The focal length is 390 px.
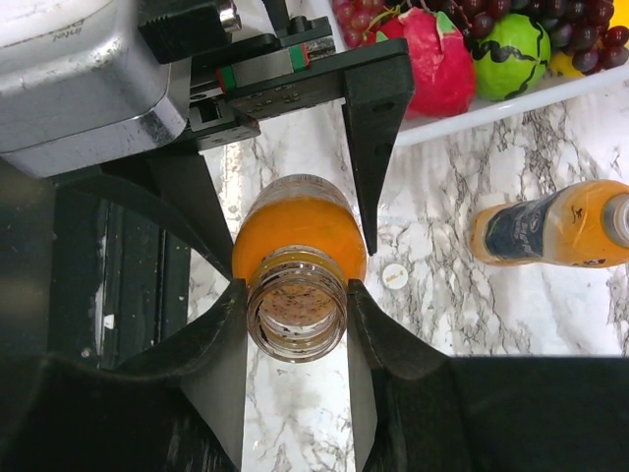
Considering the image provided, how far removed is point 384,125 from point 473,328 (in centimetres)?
35.6

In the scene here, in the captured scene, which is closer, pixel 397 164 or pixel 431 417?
pixel 431 417

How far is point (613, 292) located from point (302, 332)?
0.447 meters

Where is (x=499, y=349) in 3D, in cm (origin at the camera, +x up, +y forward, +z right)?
(-12.5, 42.9, 20.4)

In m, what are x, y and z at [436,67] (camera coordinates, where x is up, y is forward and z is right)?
(0.157, 0.352, 0.110)

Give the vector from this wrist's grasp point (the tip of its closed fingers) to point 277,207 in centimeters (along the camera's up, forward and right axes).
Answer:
(3.3, 1.8, -1.1)

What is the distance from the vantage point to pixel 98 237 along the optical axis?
44.2cm

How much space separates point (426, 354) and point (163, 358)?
0.052 metres

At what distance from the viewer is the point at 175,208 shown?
173mm

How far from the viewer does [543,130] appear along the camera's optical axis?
0.441 meters

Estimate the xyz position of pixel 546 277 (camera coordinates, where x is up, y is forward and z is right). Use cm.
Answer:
(-4.5, 43.2, 26.0)

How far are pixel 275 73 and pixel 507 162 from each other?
0.394 metres

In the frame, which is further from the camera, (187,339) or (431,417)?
(187,339)

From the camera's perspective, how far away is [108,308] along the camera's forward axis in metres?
0.440

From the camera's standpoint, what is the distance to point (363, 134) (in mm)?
145

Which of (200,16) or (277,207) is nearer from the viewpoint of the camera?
(200,16)

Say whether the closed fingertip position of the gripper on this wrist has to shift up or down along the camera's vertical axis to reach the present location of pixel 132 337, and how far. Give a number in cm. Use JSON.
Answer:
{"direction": "down", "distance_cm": 9.4}

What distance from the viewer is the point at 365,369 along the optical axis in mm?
77

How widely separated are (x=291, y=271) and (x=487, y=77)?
34.5 cm

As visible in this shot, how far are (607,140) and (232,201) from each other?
17.24 inches

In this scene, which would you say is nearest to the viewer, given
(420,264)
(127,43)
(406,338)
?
(127,43)

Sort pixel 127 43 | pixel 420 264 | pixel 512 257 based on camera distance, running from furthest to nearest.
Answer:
1. pixel 420 264
2. pixel 512 257
3. pixel 127 43

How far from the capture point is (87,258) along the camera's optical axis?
44.0cm

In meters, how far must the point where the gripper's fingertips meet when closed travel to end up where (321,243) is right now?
0.020

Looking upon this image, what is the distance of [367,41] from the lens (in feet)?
1.249

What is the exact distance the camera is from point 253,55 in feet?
0.402

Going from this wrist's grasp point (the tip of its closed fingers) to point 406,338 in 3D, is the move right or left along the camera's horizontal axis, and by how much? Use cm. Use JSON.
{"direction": "right", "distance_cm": 2.6}
